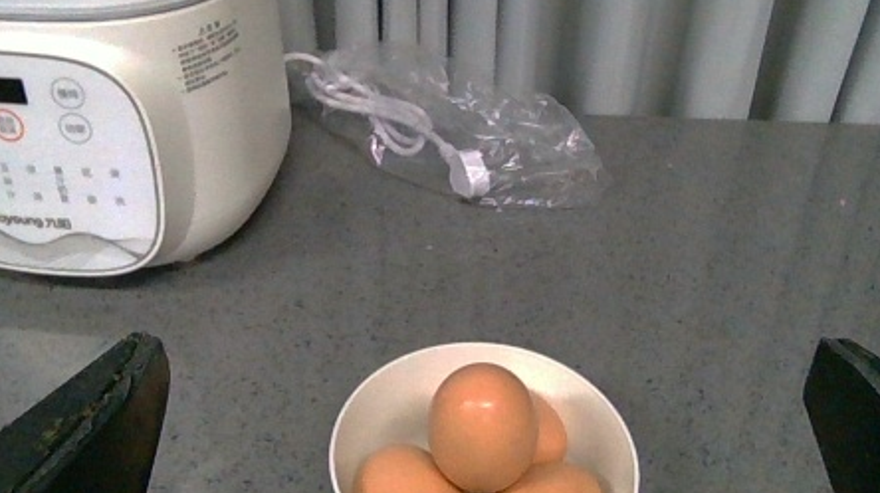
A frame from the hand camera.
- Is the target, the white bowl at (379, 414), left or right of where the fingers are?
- left
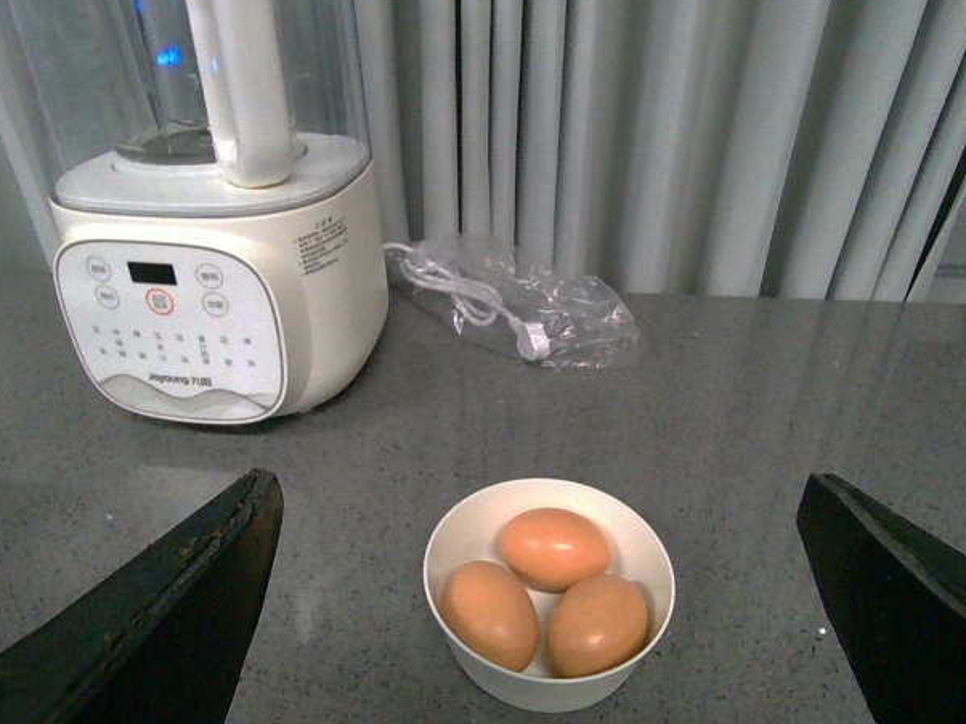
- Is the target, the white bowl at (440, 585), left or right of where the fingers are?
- left
